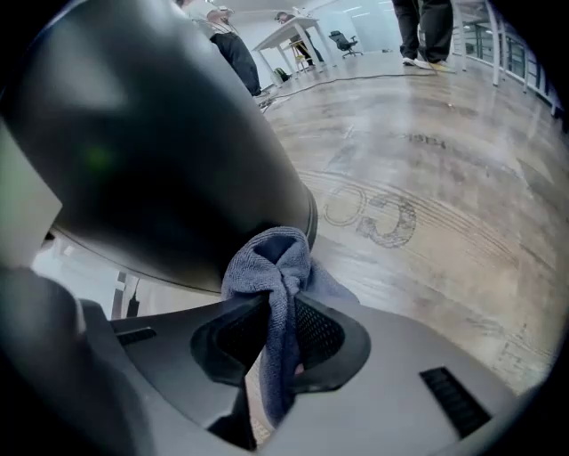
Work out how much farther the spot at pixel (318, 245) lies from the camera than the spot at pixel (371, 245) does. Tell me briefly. Roughly 3.0cm farther from the camera.
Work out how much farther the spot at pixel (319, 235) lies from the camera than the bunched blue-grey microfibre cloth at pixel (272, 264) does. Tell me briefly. Roughly 5.6cm farther from the camera.
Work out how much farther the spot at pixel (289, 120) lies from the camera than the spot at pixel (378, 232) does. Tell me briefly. Roughly 28.2cm farther from the camera.
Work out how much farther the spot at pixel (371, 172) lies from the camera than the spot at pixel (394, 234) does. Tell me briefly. Roughly 4.5cm farther from the camera.
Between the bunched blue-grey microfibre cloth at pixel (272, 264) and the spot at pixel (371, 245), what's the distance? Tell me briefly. About 10.2cm apart.
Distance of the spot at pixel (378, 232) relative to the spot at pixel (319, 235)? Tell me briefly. I get 6.6cm.
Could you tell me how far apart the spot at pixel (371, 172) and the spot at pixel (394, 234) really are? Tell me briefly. Best guess: 9.5cm.
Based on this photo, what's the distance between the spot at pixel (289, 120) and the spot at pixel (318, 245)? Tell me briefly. My estimate is 47.3cm.
